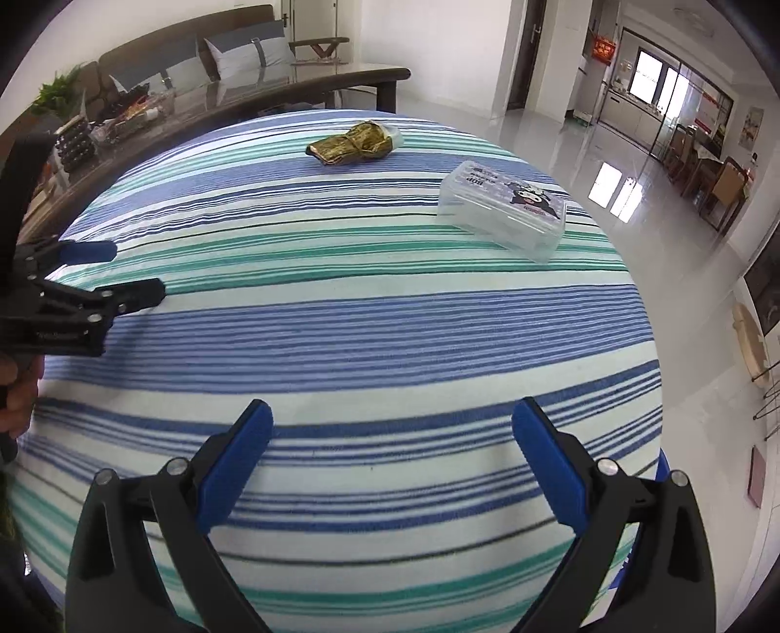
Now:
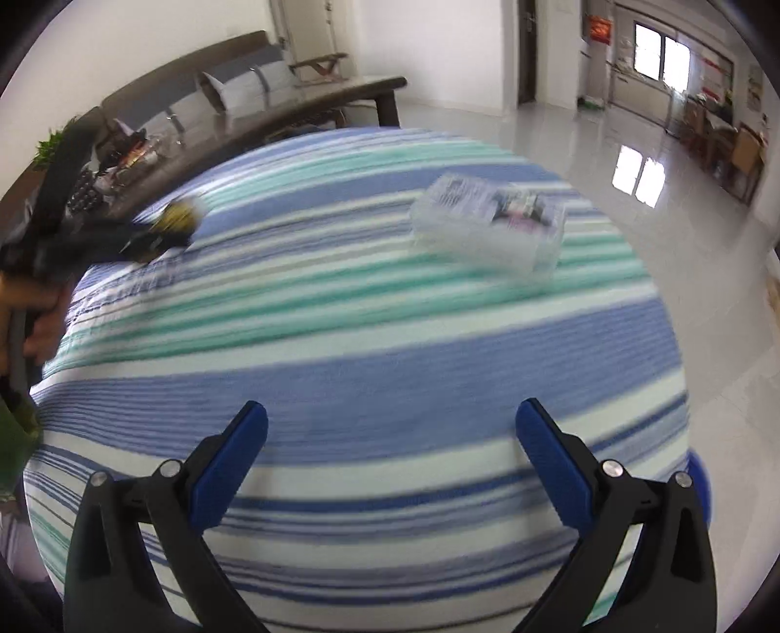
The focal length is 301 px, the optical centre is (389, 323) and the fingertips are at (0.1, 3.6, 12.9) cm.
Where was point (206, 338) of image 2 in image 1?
[236, 275]
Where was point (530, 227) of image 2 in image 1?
[539, 214]
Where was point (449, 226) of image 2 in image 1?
[473, 203]
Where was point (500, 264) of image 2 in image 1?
[509, 240]
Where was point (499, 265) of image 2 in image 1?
[508, 240]
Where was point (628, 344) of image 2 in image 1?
[611, 317]
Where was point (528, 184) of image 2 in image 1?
[532, 181]
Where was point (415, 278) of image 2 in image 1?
[440, 241]
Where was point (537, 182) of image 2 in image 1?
[538, 181]
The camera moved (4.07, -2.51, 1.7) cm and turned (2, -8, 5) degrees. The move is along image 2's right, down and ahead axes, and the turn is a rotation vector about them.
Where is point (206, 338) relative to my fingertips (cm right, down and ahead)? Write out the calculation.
In image 1: (236, 275)
Lens distortion: too large to triangulate
Depth ≈ 16.0 cm
Right of the camera ≈ -11.3 cm
Down from the camera ≈ 1.0 cm
From the fingertips = (right, down, depth) − fingertips = (-11.3, 1.0, 16.0) − (0.1, 3.6, 12.9) = (-11.4, -2.6, 3.1) cm
Between the fingers? no
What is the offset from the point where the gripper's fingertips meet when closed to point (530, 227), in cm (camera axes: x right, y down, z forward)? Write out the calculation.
In image 1: (539, 214)
Lens distortion: too large to triangulate
Depth ≈ 14.2 cm
Right of the camera ≈ 7.5 cm
Down from the camera ≈ -5.1 cm
From the fingertips = (right, down, depth) − fingertips = (7.5, -5.1, 14.2) − (0.1, 3.6, 12.9) = (7.4, -8.7, 1.3) cm
Between the fingers? no
